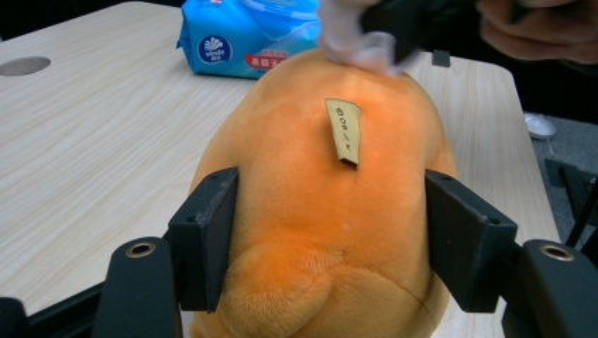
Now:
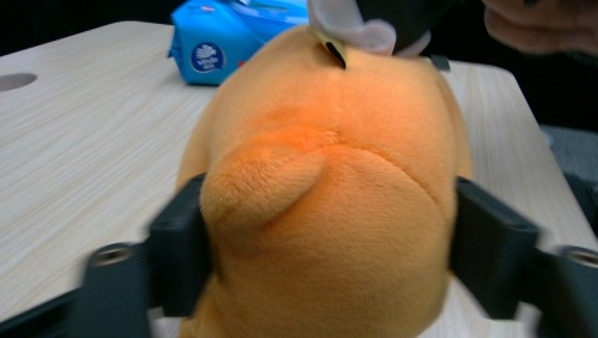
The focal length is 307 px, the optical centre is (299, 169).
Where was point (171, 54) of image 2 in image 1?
[179, 44]
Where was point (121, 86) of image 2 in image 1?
[132, 74]
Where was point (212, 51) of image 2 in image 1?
[219, 44]
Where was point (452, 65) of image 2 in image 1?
[452, 60]
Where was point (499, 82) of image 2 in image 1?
[497, 81]
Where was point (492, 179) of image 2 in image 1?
[476, 179]
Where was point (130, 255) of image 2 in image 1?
[161, 250]
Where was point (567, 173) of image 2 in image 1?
[565, 163]
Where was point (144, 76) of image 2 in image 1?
[153, 64]
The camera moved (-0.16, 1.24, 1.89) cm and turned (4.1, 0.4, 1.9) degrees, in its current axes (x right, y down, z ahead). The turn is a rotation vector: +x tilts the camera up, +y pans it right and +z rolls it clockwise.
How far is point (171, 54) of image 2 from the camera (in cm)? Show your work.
Match in image 1: (179, 44)
Lens distortion: small
Corrected for the turn = (179, 44) rotated by (-4.1, -0.4, -1.9) degrees = (176, 73)
Parallax in y = 73 - 54 = 19 px
Pixels from centre = 73 - 169 = -96 px
Depth = (focal length * move down - pixels from centre * move ahead) / parallax = (307 * 1.24 - (-96) * 1.89) / 19 = (380.68 - (-181.44)) / 19 = 562.12 / 19 = 29.6 cm
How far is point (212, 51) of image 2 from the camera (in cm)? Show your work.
Match in image 1: (219, 44)
Lens distortion: small
Corrected for the turn = (219, 44) rotated by (-4.1, -0.4, -1.9) degrees = (215, 71)
Parallax in y = 71 - 51 = 20 px
Pixels from centre = 71 - 169 = -98 px
Depth = (focal length * move down - pixels from centre * move ahead) / parallax = (307 * 1.24 - (-98) * 1.89) / 20 = (380.68 - (-185.22)) / 20 = 565.9 / 20 = 28.3 cm
